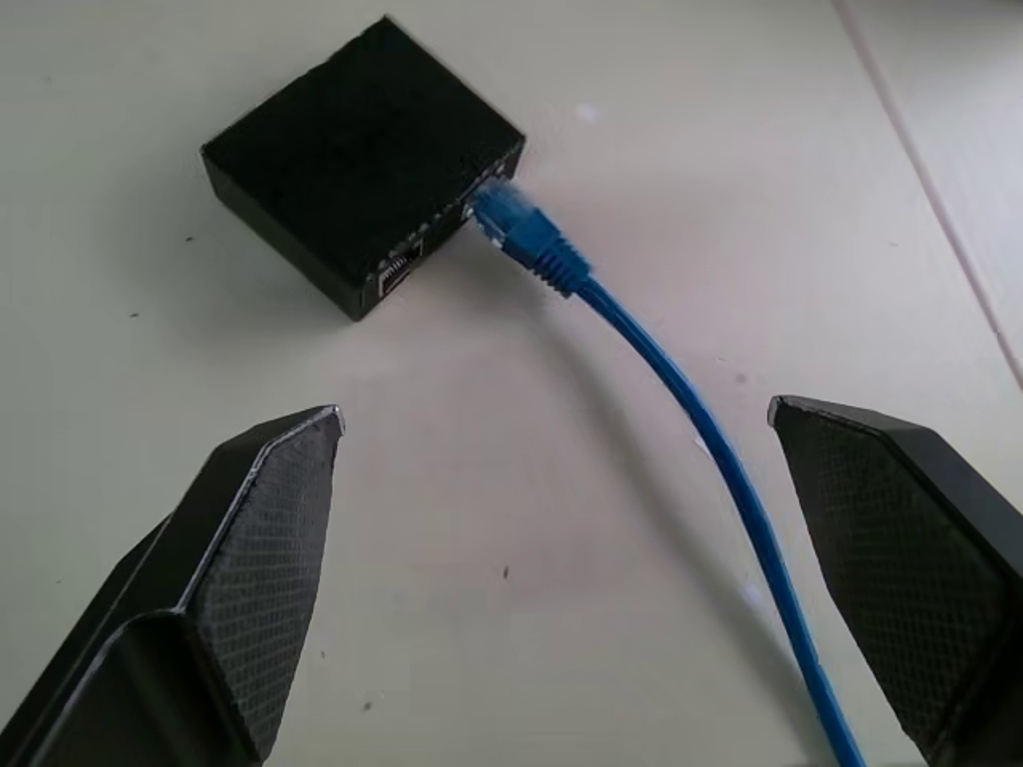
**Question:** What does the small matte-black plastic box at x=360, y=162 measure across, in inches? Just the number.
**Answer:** 2.4

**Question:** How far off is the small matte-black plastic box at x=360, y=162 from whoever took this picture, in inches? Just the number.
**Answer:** 5.5

